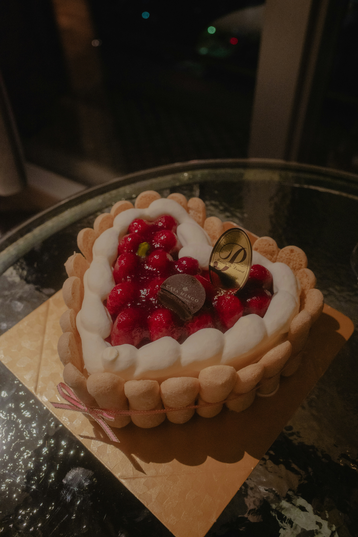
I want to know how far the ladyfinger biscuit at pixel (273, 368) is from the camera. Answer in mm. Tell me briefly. Estimated at 371 mm.
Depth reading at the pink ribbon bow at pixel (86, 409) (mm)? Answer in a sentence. The camera is 375 mm from the pink ribbon bow at pixel (86, 409).
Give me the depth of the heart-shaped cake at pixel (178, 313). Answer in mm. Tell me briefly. Close to 380 mm.
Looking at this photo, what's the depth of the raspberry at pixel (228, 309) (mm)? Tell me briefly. Somewhere near 389 mm.
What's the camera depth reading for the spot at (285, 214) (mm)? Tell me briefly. Around 538 mm.
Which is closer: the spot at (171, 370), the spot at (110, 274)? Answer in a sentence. The spot at (171, 370) is closest.
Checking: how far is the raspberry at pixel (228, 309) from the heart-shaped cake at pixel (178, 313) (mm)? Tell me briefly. Close to 36 mm.
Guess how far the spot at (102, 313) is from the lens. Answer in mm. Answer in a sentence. It's about 392 mm away.
